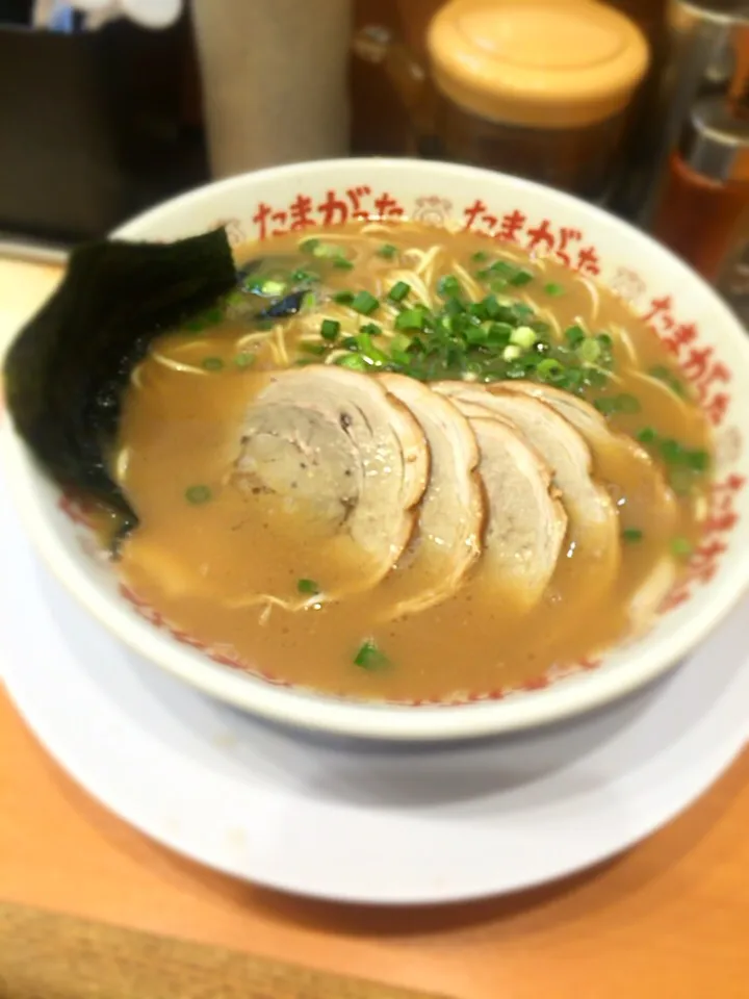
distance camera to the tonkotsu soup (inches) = 15.1
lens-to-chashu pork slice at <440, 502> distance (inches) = 15.1
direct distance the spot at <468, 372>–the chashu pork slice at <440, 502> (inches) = 2.6
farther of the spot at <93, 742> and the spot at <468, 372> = spot at <468, 372>
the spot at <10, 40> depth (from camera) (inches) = 17.0
